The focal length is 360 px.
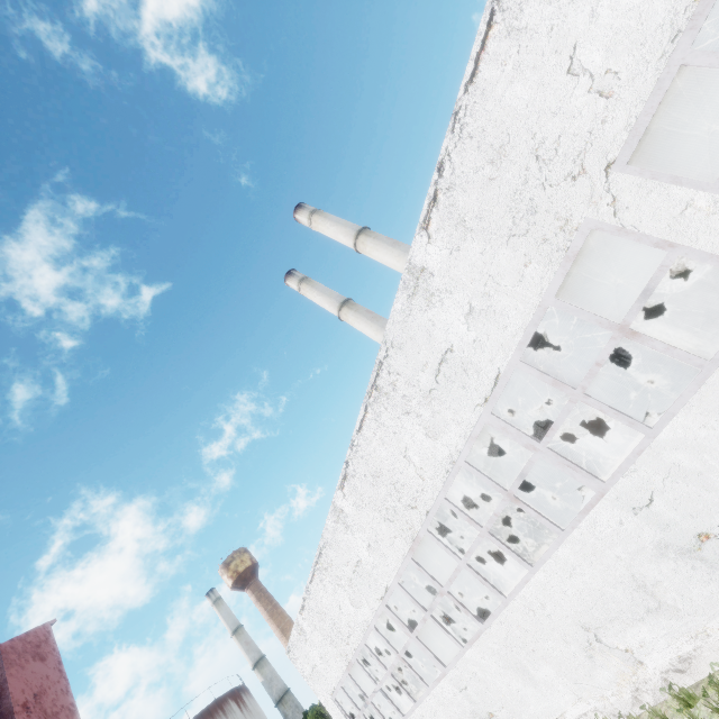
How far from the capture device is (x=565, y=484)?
762 inches

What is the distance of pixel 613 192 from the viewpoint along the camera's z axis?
5266 millimetres

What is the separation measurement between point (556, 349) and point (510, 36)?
68.2ft

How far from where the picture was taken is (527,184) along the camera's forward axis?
19.5ft

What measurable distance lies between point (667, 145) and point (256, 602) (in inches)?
3715

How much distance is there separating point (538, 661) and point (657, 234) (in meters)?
9.18

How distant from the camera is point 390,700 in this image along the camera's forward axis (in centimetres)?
1262

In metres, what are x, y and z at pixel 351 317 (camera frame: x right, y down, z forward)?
(-0.81, -4.06, 34.69)

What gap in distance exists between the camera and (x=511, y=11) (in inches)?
216

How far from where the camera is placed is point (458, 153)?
6.49 m

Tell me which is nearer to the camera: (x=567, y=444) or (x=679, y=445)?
(x=679, y=445)

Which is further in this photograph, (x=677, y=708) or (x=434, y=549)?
(x=434, y=549)

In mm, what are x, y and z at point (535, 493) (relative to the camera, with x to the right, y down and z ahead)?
(8994, 6868, 18391)

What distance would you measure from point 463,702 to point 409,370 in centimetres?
977

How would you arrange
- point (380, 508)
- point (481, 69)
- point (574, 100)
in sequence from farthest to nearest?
point (380, 508) → point (481, 69) → point (574, 100)

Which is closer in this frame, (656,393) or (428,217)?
(428,217)

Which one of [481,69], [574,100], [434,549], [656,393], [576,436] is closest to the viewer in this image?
[574,100]

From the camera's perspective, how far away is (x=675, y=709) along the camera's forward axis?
610 centimetres

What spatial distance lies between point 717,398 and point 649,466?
4.76ft

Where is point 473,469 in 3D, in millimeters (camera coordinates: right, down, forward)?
(2547, 2447, 8031)

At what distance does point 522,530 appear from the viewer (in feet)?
51.4

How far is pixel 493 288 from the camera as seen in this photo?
22.0 ft

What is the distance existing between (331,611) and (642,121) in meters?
16.1
